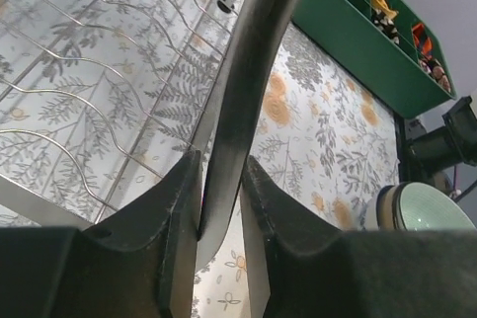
Operator: If the centre marker had to be moved to sit on the dish rack seen at (x=71, y=37), should the marker go left or right?
Robot: Left.
Operator: Does dragging the dish rack seen at (x=71, y=37) rightward take it away from the middle of the image?
Robot: No.
